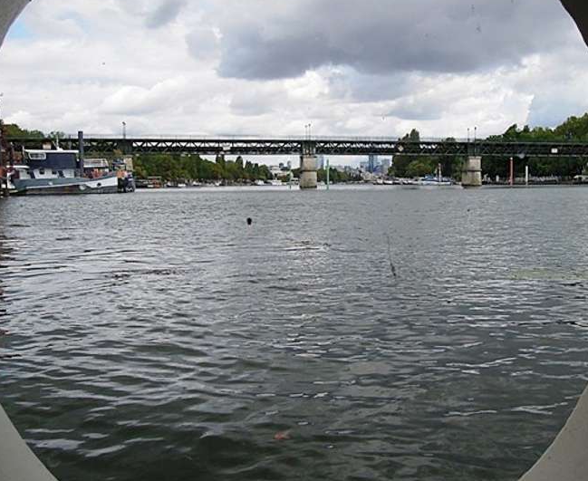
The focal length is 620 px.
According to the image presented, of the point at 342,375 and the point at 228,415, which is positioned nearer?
the point at 228,415

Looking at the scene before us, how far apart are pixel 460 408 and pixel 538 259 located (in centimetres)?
1254

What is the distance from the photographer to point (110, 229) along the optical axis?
29690 mm

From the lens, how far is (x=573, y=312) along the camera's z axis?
9867 mm

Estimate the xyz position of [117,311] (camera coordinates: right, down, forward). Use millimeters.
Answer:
(-2893, 1153, 10315)

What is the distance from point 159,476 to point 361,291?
7.95 meters

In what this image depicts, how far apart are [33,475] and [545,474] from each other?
84.9 inches

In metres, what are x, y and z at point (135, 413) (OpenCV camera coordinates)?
(-1.43, 1.55, 5.71)

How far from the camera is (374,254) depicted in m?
18.4

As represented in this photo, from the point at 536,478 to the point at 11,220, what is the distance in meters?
37.0

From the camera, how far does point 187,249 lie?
2026 centimetres

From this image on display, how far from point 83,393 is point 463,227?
997 inches

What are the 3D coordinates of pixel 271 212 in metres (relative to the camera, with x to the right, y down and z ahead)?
(-1.70, -2.13, 47.15)

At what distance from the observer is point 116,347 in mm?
8033

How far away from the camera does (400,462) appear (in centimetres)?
461

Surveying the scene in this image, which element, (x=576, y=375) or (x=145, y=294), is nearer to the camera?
(x=576, y=375)

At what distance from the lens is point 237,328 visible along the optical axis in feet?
29.7

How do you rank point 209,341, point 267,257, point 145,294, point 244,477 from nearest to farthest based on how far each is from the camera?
point 244,477 < point 209,341 < point 145,294 < point 267,257

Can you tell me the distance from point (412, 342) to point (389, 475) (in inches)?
151

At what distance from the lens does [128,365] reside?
7196 mm

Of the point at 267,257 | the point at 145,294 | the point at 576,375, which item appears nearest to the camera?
the point at 576,375

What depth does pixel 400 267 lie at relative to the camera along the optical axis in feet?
50.5
